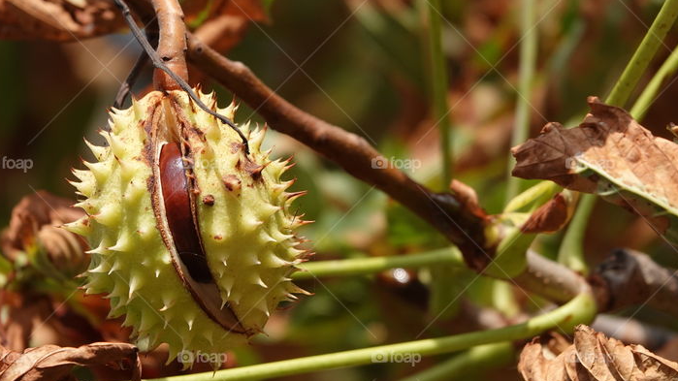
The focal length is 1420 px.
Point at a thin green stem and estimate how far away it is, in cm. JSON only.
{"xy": [352, 356], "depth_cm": 29.8}
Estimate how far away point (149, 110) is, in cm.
29.2
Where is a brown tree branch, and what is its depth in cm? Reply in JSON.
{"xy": [349, 155], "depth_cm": 31.1}
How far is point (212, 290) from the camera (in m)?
0.295
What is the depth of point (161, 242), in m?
0.287
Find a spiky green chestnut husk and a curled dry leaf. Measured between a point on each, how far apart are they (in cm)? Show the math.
Spiky green chestnut husk: at (219, 221), depth ≈ 28.8 cm
Curled dry leaf: at (90, 8), depth ≈ 34.6 cm
Gap across the image ≈ 6.3 cm
Depth gap = 34.6 - 28.8 = 5.8 cm
Total distance = √(gap across the image² + depth gap²) = √(6.3² + 5.8²) = 8.6 cm
